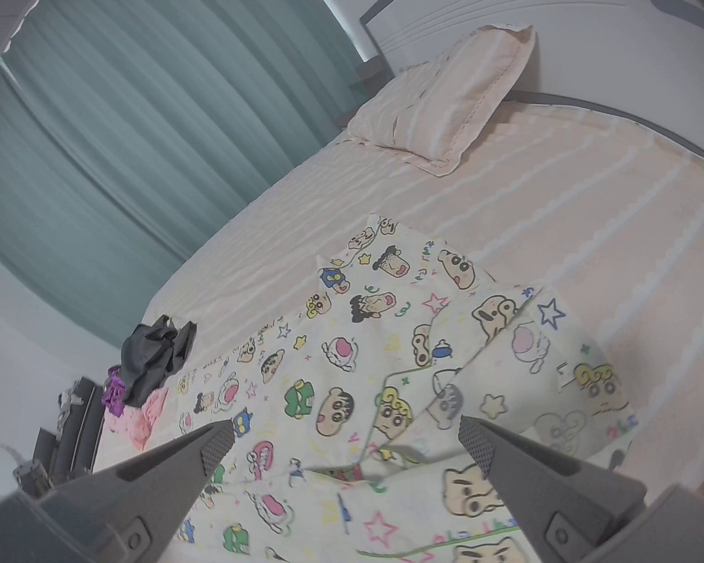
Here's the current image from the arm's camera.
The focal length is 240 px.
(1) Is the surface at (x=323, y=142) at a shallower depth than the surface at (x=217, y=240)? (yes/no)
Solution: No
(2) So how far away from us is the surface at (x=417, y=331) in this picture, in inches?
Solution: Around 9.6 inches.
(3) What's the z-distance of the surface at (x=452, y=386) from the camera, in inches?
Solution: Maybe 7.4 inches.
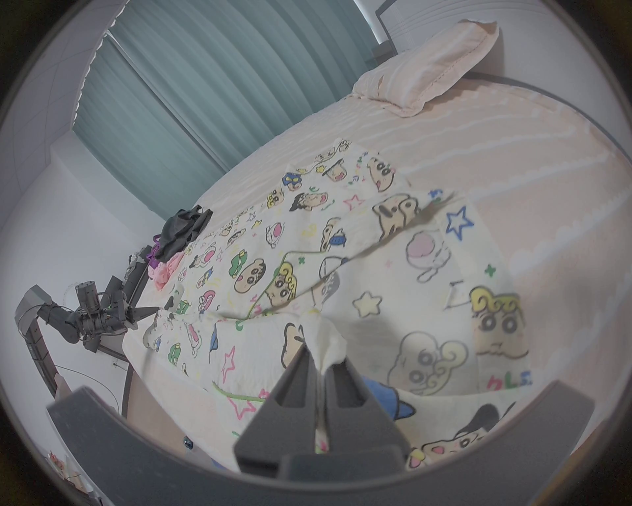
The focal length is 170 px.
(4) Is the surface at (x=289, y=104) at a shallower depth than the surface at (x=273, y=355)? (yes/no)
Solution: No
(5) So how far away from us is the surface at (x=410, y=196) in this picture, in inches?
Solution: Around 5.0 inches.
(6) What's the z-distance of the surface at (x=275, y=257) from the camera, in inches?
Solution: Maybe 8.1 inches.
